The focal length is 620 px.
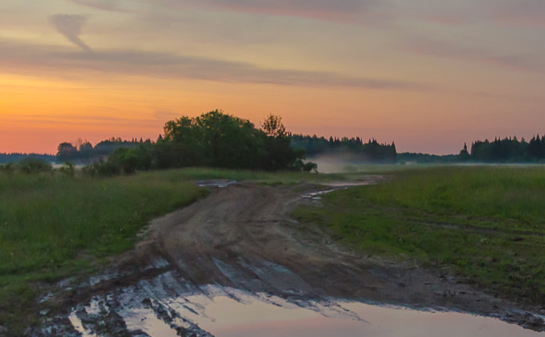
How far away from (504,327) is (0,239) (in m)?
11.3

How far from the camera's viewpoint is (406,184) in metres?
30.5

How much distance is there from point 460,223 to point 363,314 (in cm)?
956

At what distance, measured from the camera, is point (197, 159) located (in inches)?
2559

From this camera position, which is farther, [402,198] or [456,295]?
[402,198]

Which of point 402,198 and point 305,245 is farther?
point 402,198

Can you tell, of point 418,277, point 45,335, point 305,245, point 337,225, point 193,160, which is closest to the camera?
point 45,335

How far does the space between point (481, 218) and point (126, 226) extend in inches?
419

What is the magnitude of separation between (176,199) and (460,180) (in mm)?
12258

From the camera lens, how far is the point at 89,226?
17648mm

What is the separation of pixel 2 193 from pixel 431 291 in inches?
747

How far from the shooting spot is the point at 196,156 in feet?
214

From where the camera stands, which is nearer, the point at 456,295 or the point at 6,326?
the point at 6,326

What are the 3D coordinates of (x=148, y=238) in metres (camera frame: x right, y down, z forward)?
(-3.27, 1.85, 16.67)

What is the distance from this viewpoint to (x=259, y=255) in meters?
13.9

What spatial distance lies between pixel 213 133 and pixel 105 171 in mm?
22225

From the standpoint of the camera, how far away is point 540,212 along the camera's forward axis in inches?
719

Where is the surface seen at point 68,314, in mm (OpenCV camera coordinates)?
(-2881, 2055, 8943)

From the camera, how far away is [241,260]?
44.0 feet

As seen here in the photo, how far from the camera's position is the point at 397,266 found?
40.1 feet

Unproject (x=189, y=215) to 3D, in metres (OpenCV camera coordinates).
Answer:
(-2.86, 1.64, 21.71)

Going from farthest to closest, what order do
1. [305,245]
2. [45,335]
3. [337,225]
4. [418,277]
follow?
[337,225] > [305,245] > [418,277] > [45,335]

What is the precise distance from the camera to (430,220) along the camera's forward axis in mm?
18861
